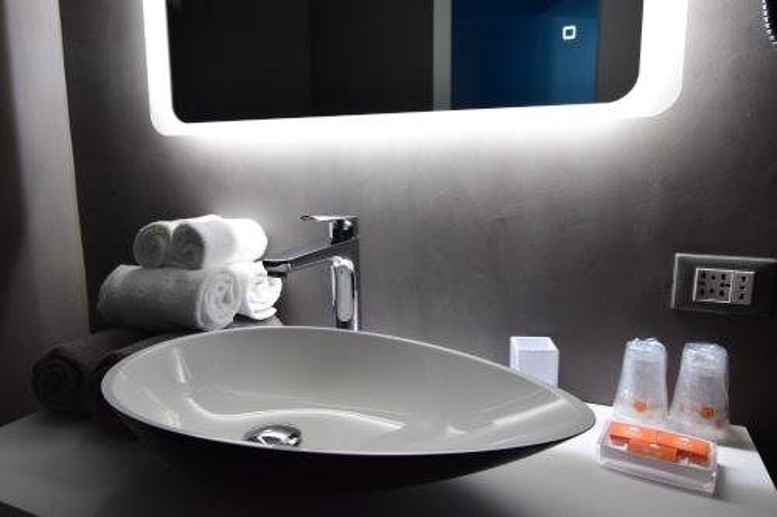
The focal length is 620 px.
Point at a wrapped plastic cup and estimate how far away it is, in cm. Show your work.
Pixel: (703, 392)
Edges: (700, 437), (704, 343)
Size in the image = sqrt((704 - 700)^2 + (437 - 343)^2) = 94 px
Physical size: about 10.2 cm
Depth = focal length * physical size / size in the image = 620 * 10.2 / 94 = 67.3 cm
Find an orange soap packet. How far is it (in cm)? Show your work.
Pixel: (651, 451)
Edges: (628, 444), (676, 455)
Size in the image = sqrt((676 - 628)^2 + (455 - 444)^2) = 49 px
Physical size: about 4.9 cm
Depth = focal length * physical size / size in the image = 620 * 4.9 / 49 = 62.0 cm
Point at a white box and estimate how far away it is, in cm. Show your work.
Pixel: (535, 357)
Edges: (510, 339), (557, 374)
Size in the image = sqrt((557 - 510)^2 + (374 - 339)^2) = 59 px
Physical size: about 7.0 cm
Depth = focal length * physical size / size in the image = 620 * 7.0 / 59 = 73.6 cm
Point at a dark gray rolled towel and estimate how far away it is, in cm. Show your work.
Pixel: (75, 368)
Edges: (38, 399), (134, 329)
Size in the image = sqrt((134 - 38)^2 + (399 - 329)^2) = 119 px
Physical size: about 14.2 cm
Depth = focal length * physical size / size in the image = 620 * 14.2 / 119 = 74.0 cm
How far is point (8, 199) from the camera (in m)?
0.940
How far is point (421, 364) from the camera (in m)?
0.713
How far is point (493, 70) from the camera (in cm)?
78.2
